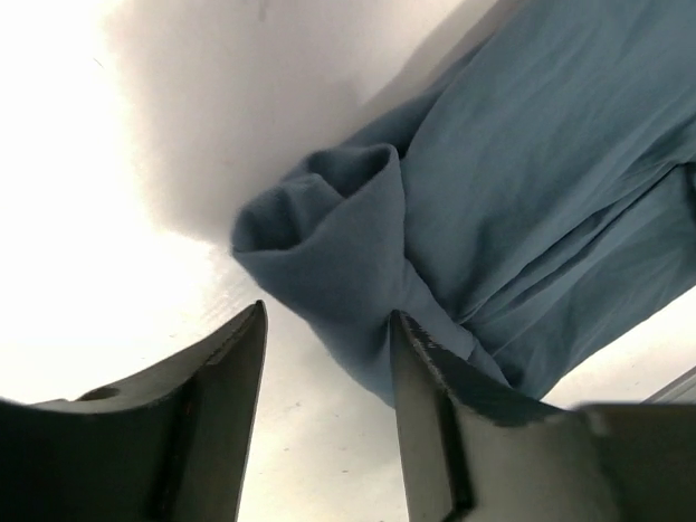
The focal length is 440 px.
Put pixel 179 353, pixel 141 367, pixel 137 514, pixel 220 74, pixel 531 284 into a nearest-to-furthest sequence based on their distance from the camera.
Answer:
pixel 137 514 < pixel 179 353 < pixel 220 74 < pixel 141 367 < pixel 531 284

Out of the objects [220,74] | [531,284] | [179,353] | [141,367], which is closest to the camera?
[179,353]

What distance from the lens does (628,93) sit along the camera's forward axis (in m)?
0.17

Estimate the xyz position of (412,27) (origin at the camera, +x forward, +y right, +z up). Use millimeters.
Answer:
(143, 21, 77)

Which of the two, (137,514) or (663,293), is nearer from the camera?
(137,514)

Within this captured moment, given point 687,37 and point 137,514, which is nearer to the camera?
point 137,514

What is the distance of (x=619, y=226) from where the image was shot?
204 millimetres

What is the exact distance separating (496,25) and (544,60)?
21mm

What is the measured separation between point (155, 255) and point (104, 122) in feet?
0.16

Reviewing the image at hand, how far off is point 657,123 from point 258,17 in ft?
0.53

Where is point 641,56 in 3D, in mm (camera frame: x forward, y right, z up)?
(163, 110, 76)

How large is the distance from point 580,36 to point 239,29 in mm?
114

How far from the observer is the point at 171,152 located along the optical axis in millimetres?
141

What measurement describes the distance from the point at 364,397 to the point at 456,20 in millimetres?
182

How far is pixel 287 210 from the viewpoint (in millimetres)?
143

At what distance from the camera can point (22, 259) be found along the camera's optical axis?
144 mm

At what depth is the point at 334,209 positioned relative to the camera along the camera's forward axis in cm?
14.0

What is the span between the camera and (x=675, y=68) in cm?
16.9

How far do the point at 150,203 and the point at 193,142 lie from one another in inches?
1.04

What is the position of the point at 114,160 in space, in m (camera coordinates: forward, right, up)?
(0.137, -0.074, 0.032)

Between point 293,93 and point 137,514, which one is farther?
point 293,93

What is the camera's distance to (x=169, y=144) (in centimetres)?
14.0

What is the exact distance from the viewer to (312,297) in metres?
0.14
